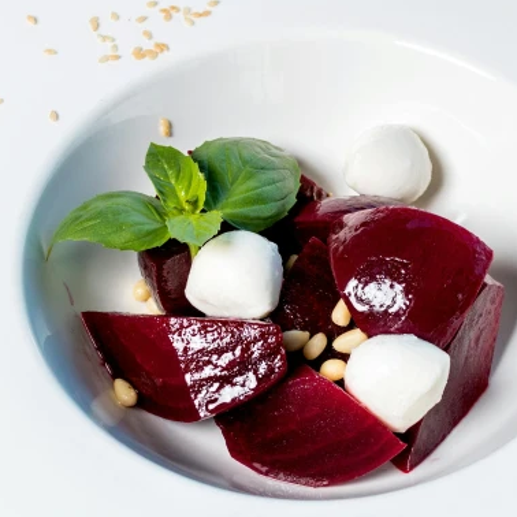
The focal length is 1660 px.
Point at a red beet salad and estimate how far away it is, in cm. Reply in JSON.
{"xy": [296, 305], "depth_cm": 42.4}
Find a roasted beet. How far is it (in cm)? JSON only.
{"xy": [189, 360], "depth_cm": 40.8}
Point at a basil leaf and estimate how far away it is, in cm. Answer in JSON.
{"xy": [115, 222], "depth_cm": 40.9}
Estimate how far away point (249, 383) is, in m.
0.403
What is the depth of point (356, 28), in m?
0.455
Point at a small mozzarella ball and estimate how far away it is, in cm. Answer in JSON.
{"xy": [397, 378], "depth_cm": 38.9}
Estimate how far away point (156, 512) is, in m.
0.369
